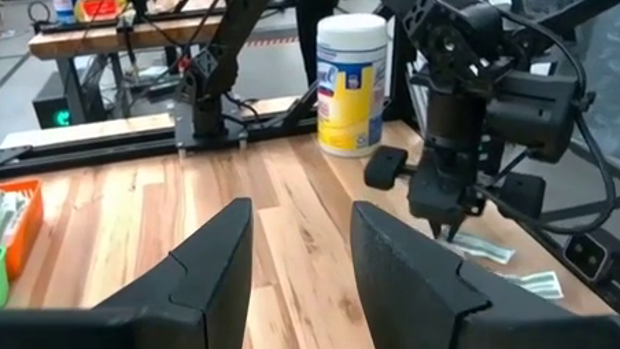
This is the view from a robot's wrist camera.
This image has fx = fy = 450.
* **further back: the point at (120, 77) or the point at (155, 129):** point at (120, 77)
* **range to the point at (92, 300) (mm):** 483
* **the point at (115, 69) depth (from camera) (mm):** 2595
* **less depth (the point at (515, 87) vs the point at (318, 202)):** point at (515, 87)
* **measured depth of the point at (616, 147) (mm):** 2316
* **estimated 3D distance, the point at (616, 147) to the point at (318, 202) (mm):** 2254
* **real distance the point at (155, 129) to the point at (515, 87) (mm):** 611
